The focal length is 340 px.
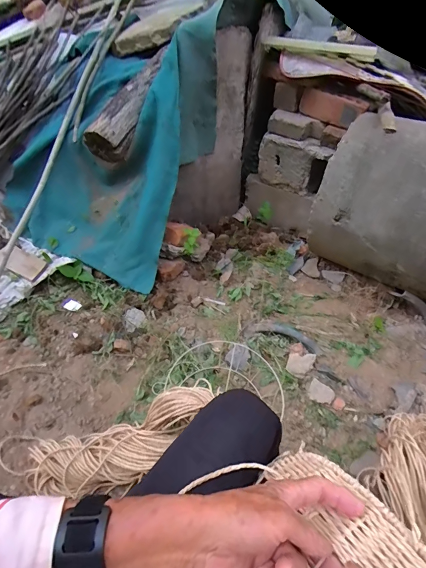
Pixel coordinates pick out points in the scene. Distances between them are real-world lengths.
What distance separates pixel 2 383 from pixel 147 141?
89.2 centimetres

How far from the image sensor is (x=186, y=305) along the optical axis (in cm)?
122.0

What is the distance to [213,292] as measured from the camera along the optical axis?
1.253 metres

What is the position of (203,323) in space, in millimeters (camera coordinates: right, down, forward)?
(-32, 129, 1112)

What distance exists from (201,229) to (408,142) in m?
0.788

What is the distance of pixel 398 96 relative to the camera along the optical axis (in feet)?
3.704

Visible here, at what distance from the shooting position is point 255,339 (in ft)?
3.433

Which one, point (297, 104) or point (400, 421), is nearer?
point (400, 421)

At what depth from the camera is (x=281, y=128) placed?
1.278 metres

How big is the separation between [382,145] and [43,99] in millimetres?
1237

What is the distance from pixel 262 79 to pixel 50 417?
4.653ft

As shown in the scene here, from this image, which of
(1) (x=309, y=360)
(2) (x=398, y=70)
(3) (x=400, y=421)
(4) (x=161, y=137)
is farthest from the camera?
(2) (x=398, y=70)

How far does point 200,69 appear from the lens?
1.083 meters

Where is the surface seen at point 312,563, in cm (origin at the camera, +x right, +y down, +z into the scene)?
(8.4, 23.6, 28.6)

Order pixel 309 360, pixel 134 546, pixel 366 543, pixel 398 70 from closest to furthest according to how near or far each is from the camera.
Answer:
pixel 134 546 → pixel 366 543 → pixel 309 360 → pixel 398 70

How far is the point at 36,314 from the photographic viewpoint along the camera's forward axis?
111.2cm

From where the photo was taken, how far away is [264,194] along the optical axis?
4.955ft

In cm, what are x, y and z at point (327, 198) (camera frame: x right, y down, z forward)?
(35.2, -26.5, 104.5)

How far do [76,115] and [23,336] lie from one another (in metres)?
0.802

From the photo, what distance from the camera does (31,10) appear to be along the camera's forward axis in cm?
169.3

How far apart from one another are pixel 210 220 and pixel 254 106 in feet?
1.593

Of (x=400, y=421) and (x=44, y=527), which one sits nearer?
(x=44, y=527)

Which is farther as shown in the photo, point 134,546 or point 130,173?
point 130,173
